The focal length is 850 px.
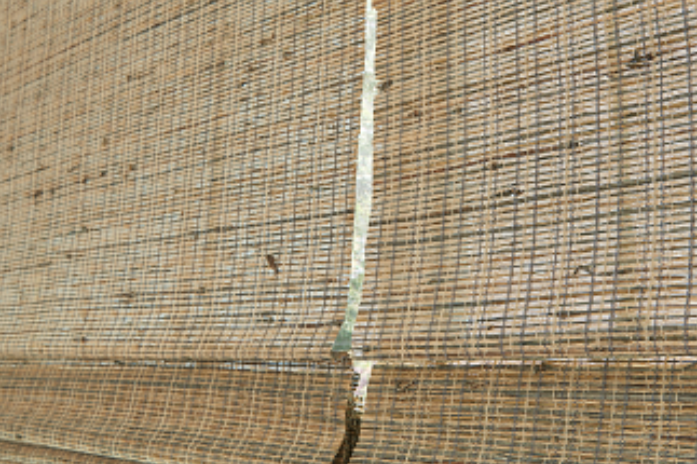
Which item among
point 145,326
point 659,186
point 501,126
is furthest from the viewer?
point 145,326

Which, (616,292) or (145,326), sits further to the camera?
(145,326)

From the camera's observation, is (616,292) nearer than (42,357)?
Yes

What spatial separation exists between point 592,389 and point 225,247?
0.48 m

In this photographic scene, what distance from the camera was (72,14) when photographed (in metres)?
1.32

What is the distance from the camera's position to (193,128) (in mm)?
1034

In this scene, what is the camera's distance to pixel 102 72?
1221 millimetres

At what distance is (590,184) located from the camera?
2.03 feet

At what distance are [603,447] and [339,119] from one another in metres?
0.42

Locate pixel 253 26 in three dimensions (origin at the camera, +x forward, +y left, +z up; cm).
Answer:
(98, 11, 24)

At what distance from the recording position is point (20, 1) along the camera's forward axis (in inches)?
57.9

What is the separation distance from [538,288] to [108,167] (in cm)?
72

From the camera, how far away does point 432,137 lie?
75cm

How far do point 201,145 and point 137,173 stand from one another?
143 mm

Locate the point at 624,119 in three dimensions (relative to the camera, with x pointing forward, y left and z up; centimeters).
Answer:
(61, -20, 8)

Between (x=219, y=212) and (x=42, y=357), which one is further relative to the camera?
(x=42, y=357)

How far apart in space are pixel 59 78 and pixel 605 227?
975 millimetres

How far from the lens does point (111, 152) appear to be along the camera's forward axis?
3.84ft

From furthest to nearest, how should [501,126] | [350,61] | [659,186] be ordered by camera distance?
[350,61], [501,126], [659,186]

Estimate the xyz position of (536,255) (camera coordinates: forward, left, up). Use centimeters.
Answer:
(64, -14, -2)

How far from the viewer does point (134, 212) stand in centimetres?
110

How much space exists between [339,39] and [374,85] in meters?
0.07

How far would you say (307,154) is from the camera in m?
0.87
